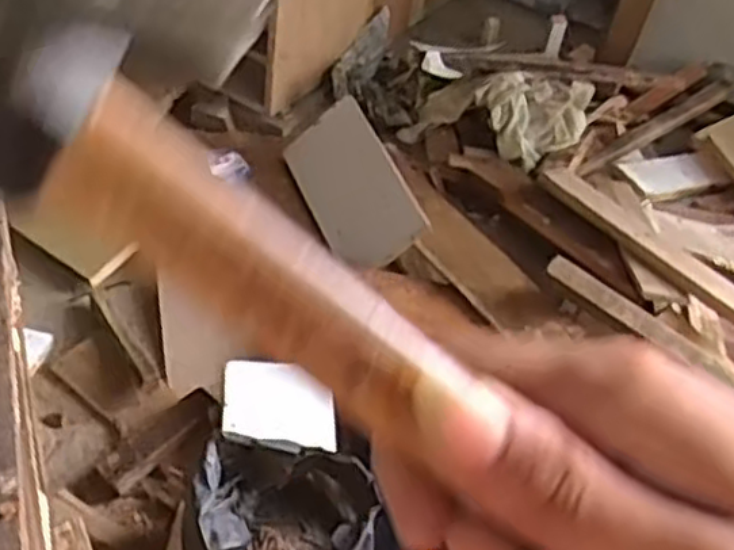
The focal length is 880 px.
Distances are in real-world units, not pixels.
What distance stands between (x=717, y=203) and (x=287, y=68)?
0.683 m

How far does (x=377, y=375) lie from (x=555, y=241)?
1046 mm

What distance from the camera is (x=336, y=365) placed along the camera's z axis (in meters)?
0.176

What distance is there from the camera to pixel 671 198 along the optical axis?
1342mm

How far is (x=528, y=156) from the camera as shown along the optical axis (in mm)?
1326

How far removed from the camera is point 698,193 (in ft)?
4.452

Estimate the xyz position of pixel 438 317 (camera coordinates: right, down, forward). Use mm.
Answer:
(85, 51, 1065)

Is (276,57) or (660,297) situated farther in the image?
(276,57)

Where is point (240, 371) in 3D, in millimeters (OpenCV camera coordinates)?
(-136, 103, 934)

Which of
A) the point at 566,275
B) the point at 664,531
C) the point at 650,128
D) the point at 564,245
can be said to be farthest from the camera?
the point at 650,128

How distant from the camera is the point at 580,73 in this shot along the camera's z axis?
133.4cm

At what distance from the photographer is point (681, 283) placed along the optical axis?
1090 mm

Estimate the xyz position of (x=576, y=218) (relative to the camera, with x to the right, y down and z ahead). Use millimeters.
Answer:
(279, -75, 1192)

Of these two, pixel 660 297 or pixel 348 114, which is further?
pixel 348 114

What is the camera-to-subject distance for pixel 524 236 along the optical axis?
1253mm

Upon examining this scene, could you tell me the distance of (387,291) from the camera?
108.9 cm

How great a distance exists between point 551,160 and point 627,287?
268 millimetres

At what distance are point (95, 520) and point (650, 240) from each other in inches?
29.31

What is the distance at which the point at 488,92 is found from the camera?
4.309 ft

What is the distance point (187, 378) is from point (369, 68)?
724mm

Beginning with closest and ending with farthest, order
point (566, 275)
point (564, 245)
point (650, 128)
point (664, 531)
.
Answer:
point (664, 531) < point (566, 275) < point (564, 245) < point (650, 128)

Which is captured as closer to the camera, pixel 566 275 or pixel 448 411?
pixel 448 411

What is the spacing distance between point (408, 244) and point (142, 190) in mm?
996
